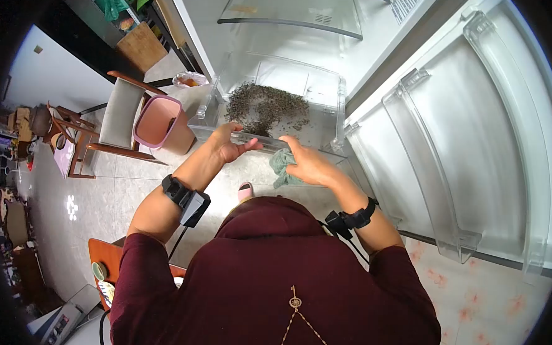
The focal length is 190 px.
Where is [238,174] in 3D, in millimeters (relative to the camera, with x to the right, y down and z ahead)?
(-281, 10, 1403)

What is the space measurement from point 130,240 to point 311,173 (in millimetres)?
358

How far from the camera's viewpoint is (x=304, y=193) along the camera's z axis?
1.417 meters

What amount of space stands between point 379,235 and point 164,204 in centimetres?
42.0

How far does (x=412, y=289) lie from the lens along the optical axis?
18.9cm

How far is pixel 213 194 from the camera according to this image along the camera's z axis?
1.355 meters

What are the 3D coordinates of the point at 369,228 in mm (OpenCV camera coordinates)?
(188, 110, 338)

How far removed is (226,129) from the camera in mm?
388

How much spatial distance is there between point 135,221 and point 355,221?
0.423 metres

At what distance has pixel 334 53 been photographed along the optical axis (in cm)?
64.6

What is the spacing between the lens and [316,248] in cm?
27.8

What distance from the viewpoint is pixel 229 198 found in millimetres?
1372

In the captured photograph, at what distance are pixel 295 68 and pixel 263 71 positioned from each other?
121 mm

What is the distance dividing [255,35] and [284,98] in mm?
385

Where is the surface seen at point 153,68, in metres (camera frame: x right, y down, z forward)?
(-1.359, -1.164, 1.568)

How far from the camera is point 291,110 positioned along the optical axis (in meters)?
0.611

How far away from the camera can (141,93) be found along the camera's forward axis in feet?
2.743
